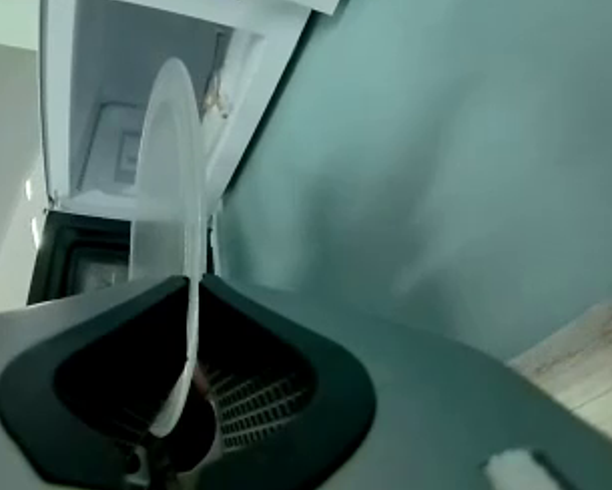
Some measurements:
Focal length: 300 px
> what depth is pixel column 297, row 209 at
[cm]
28.2
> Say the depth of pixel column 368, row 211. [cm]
21.2
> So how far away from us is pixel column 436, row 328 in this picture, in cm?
17.3
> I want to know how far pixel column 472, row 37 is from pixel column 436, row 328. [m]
0.150
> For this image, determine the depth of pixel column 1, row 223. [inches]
91.3
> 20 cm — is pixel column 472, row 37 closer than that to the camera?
Yes.
